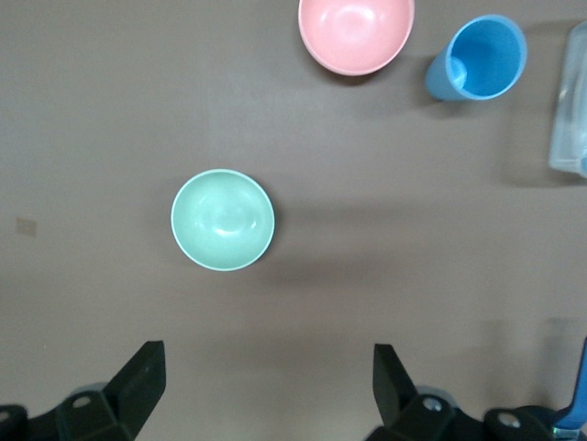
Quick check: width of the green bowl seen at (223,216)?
135 mm.
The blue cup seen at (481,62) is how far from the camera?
431 mm.
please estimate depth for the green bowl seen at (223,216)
505 mm.
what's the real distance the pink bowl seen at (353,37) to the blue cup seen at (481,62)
161 mm.
